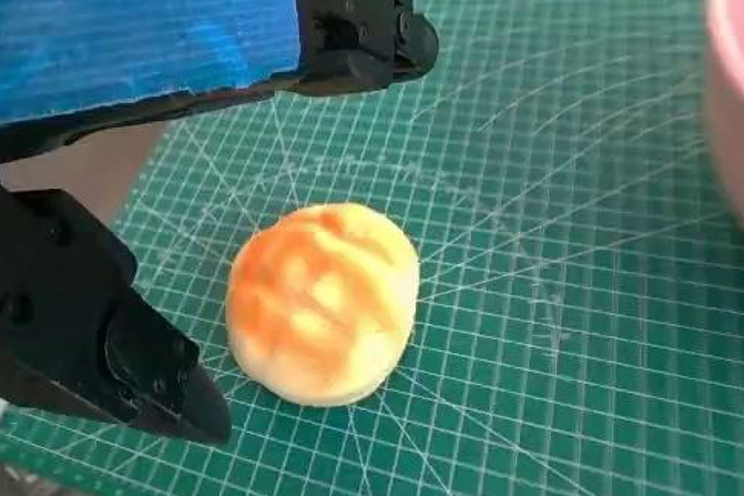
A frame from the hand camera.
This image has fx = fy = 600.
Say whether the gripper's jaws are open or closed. Open
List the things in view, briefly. Bun, green cutting mat, black gripper with blue part, pink object at the edge
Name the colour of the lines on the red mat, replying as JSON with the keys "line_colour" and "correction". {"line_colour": "white", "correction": "The mat is green, not red."}
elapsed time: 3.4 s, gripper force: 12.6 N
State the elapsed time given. The elapsed time is 3.4 s.
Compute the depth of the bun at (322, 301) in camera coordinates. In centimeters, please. 20.7
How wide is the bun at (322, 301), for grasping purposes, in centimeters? 7.0
